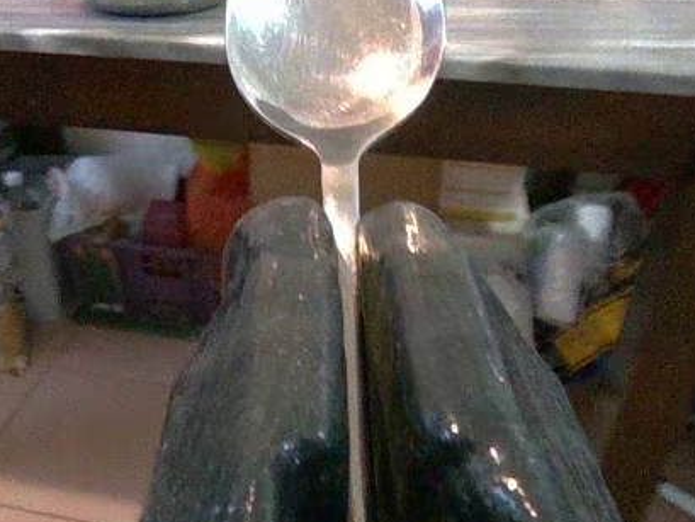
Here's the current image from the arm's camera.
1. Answer this for the image: point [51, 516] closer to the camera than point [609, 31]? (yes/no)
no
2. how far is point [51, 516] from point [610, 79] in real life
92.5 centimetres
3. distance from camera to point [113, 48]?
52.5 centimetres
4. So which is further, point [656, 84] or point [56, 295]?
point [56, 295]
5. Point [609, 31] to point [388, 94], how far?
52.0 centimetres
